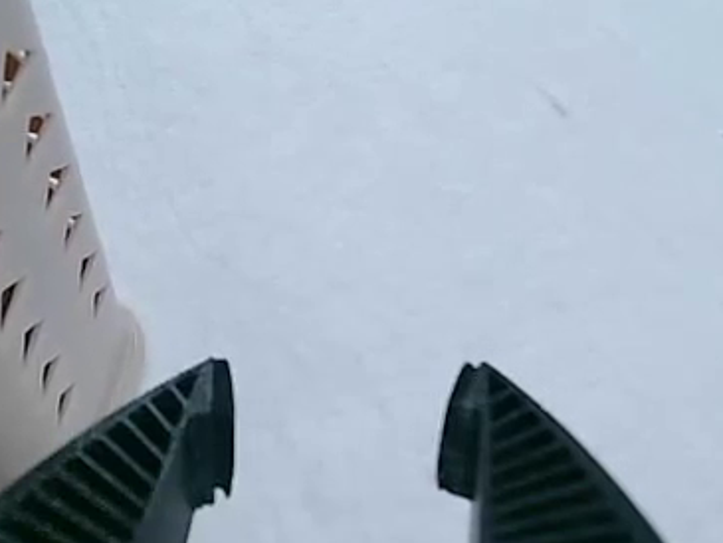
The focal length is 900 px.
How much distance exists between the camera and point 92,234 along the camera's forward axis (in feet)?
0.64

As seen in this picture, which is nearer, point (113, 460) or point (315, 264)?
point (113, 460)

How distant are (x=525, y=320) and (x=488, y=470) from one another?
161 mm

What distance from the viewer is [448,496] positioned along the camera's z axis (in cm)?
23.8

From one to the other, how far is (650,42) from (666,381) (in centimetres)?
12.5

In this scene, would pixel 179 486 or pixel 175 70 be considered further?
pixel 175 70

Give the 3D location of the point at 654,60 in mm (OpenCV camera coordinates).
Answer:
(98, -71, 315)

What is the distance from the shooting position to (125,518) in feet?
0.33

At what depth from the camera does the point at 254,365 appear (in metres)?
0.25

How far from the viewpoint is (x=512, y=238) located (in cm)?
27.8

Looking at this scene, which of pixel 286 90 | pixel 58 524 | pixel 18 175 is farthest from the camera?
pixel 286 90

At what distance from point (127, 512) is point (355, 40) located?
241 mm

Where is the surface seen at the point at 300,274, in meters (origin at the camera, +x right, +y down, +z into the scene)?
(-0.018, 0.001, 0.268)

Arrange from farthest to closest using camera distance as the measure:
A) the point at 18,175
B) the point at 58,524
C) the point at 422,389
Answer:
the point at 422,389
the point at 18,175
the point at 58,524

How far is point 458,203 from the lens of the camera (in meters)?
0.28

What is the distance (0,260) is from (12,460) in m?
0.06

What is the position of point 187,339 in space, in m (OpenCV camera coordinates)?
(-0.050, 0.020, 0.256)

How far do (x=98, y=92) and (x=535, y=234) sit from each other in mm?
152

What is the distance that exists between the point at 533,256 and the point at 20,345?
16.1 cm

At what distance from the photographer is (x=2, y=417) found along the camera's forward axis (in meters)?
0.17

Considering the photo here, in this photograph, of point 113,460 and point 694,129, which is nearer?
point 113,460

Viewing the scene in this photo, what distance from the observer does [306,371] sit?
0.831ft

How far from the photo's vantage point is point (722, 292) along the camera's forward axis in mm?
272
